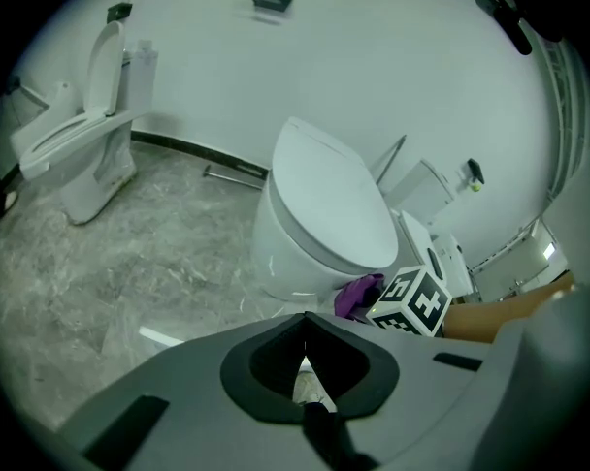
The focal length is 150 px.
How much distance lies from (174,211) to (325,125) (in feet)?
3.133

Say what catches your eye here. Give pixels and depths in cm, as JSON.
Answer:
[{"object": "cloth", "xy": [356, 295], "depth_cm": 26.4}, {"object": "toilet", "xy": [324, 210], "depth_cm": 25.7}]

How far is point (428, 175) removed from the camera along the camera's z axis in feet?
1.850

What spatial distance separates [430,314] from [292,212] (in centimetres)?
22.3

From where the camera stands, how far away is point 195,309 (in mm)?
442

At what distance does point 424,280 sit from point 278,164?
0.305 m

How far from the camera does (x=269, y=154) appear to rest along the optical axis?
92.8 centimetres

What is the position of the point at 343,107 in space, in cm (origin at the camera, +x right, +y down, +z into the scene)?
(26.3, -73.5, 66.1)

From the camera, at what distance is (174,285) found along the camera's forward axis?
0.452 m

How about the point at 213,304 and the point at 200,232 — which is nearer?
the point at 213,304

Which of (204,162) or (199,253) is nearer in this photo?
(199,253)

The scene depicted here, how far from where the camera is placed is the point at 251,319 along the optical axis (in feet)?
1.665

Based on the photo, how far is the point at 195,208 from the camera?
2.239 ft

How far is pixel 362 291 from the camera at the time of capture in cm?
26.9

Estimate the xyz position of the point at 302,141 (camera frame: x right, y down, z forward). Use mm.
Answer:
(21, -299, 426)

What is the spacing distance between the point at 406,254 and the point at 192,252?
37.49 inches

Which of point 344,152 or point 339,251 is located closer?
point 339,251

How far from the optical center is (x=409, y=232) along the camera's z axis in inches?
23.53
